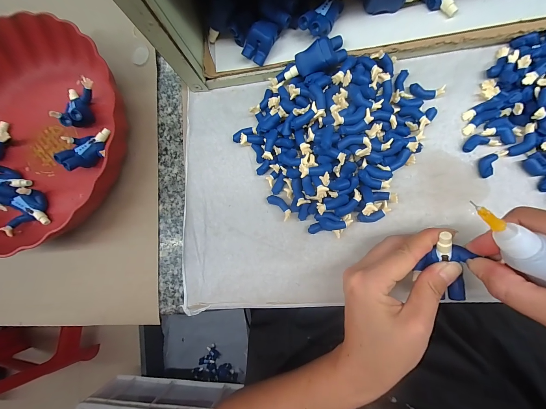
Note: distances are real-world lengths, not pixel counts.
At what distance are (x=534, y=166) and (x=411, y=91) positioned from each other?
0.396 feet

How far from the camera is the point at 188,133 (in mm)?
258

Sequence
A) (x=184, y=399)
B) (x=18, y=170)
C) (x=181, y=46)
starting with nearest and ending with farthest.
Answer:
(x=181, y=46)
(x=18, y=170)
(x=184, y=399)

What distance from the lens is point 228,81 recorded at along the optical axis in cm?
25.5

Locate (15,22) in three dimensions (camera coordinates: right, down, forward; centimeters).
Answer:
(-26.7, -18.9, 25.1)

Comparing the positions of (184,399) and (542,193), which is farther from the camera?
(184,399)

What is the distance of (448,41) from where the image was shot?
8.56 inches

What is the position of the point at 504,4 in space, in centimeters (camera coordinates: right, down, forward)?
(20.2, -17.5, 21.2)

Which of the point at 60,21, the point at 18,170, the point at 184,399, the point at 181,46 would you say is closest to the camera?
the point at 181,46

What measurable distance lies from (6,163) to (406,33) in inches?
17.65

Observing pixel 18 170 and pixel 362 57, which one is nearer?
pixel 362 57

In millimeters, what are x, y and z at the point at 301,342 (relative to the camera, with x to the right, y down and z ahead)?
(35, 172, 302)

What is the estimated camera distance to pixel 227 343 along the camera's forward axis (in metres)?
0.949

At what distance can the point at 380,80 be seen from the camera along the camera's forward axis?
216 mm

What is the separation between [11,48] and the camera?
26.7 centimetres

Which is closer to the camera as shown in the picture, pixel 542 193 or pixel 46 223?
pixel 542 193

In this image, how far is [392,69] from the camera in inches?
9.01

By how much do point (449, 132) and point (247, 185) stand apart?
7.76 inches

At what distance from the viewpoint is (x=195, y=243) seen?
247 mm

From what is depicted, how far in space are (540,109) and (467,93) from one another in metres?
0.053

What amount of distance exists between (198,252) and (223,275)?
0.034 metres

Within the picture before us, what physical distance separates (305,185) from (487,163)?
0.525 feet

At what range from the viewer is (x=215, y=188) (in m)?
0.251
